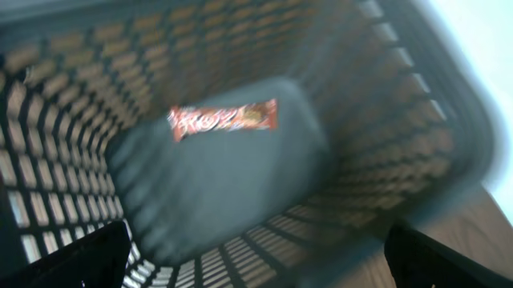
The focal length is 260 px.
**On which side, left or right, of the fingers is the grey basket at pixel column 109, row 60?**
left

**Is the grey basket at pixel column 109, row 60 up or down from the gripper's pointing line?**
up

